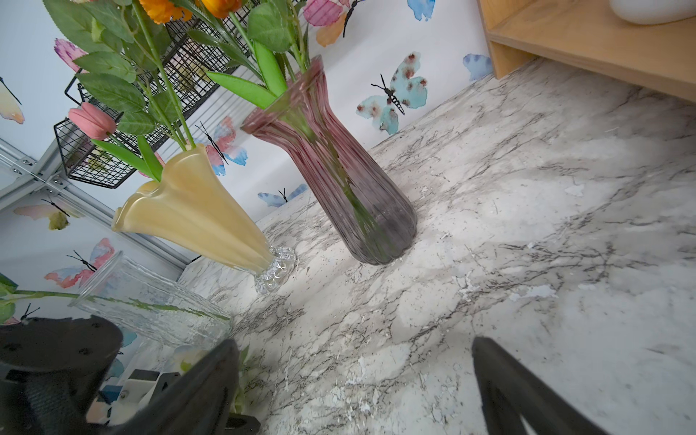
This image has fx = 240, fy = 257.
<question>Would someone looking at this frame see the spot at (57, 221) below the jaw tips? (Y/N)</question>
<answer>N</answer>
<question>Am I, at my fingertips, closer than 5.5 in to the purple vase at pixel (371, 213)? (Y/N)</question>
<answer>N</answer>
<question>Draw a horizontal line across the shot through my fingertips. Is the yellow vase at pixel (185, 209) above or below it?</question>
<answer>above</answer>
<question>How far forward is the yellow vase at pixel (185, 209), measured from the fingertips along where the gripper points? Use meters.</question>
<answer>0.208 m</answer>
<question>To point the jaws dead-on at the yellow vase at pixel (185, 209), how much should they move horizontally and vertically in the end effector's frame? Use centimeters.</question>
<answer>left 20.6 cm, down 3.9 cm</answer>
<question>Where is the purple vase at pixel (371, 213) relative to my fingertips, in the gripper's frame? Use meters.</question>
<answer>right 0.021 m, down 0.030 m, forward 0.180 m</answer>
